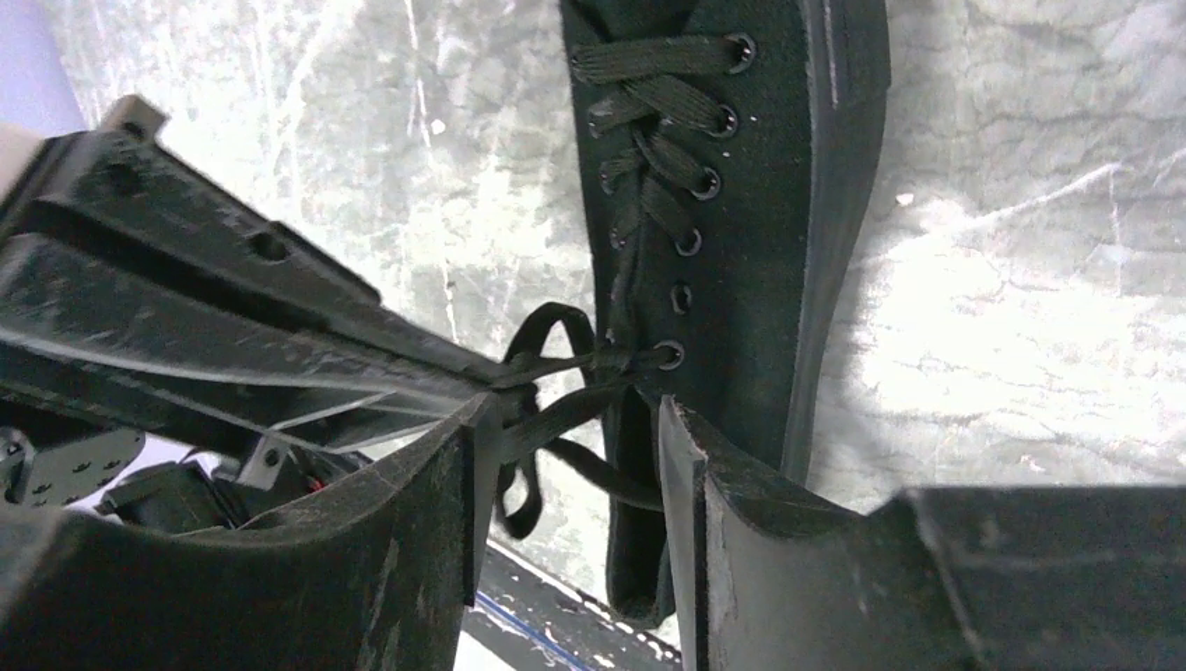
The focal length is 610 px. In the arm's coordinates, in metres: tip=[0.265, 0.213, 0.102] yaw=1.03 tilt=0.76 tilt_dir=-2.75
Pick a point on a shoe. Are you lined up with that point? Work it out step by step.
Shoe: at (730, 87)
Spot straight below the gripper: (650, 361)
Error right in the image ≈ 0.008 m
Error up in the image ≈ 0.072 m
Image right, in the arm's axes = (cos(yaw), sin(yaw)) = (cos(1.03), sin(1.03)) = (0.515, 0.857)
Image up, in the arm's axes = (-sin(yaw), cos(yaw)) = (-0.857, 0.515)
Move = error right · image right + error up · image up = 0.008 · (0.515, 0.857) + 0.072 · (-0.857, 0.515) = (-0.058, 0.044) m
Goal = tip + move = (0.265, 0.213) + (-0.058, 0.044) = (0.207, 0.257) m
Length of the move = √((-0.058)² + 0.044²) = 0.073 m
Lined up (within 0.02 m)? 0.073 ≥ 0.02, so no
